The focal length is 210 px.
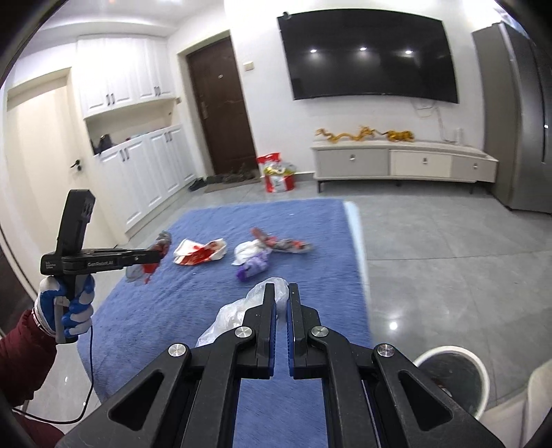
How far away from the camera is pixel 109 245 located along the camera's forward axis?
1674 mm

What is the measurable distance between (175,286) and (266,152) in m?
1.865

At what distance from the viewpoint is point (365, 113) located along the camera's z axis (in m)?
1.541

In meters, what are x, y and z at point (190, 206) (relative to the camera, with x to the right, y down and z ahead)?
(-0.993, -0.307, 2.184)

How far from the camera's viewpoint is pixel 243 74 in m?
1.600

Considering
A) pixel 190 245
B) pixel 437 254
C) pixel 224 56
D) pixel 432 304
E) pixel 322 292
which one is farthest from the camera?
pixel 224 56

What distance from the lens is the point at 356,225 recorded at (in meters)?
0.464

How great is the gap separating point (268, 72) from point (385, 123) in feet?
3.804

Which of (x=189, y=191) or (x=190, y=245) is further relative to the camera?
(x=189, y=191)

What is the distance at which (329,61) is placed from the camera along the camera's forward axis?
130.1 centimetres

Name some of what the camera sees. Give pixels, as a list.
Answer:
- blue pile rug (214, 307)
- white round bin (449, 376)
- clear crumpled plastic bag (238, 307)

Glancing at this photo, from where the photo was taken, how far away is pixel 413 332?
0.625 meters

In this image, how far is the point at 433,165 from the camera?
137.5 cm

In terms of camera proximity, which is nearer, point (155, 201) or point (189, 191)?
point (155, 201)

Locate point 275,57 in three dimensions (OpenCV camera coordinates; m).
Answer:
(-0.043, -1.613, 1.435)

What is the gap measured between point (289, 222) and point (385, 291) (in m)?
0.597

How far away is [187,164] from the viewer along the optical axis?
262.1cm

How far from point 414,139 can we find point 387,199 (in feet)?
2.229
